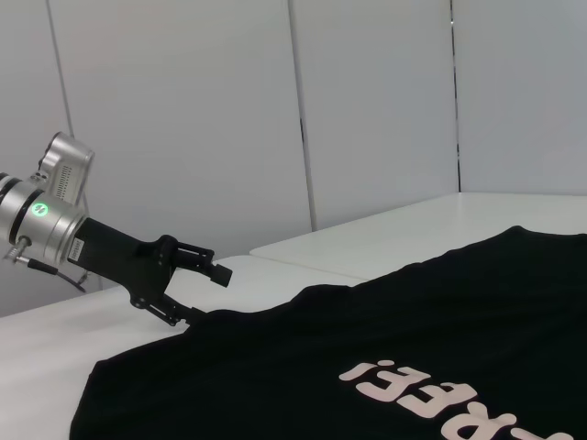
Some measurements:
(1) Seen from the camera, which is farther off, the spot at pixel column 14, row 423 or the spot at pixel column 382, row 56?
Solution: spot at pixel column 382, row 56
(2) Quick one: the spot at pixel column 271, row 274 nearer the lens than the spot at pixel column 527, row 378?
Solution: No.
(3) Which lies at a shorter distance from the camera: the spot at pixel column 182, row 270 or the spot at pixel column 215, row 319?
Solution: spot at pixel column 215, row 319
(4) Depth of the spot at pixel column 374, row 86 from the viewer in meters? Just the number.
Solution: 1.096
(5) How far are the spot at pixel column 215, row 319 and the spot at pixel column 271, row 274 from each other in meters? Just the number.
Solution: 0.199
